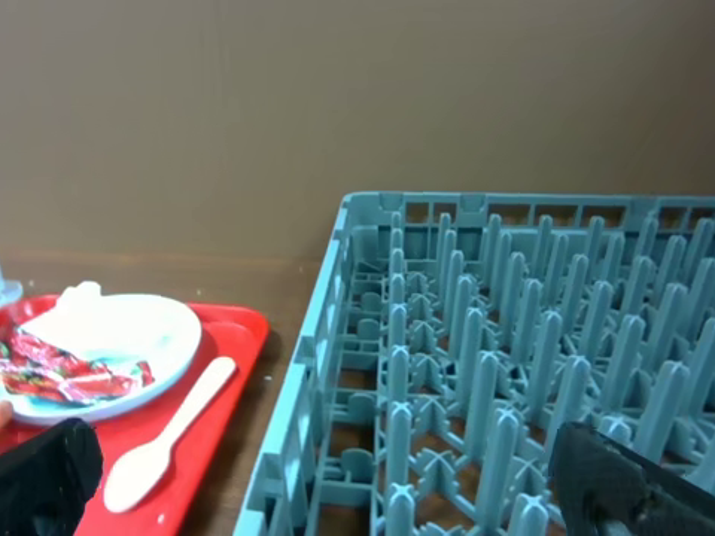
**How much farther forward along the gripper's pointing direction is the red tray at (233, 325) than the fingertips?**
about 0.349 m

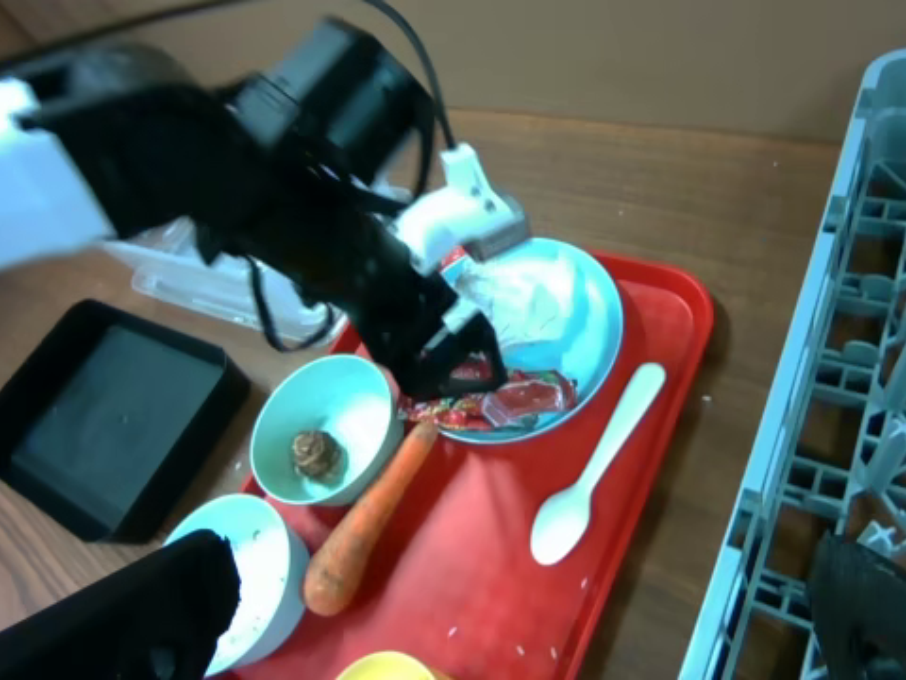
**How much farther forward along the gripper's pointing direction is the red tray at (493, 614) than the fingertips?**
about 0.209 m

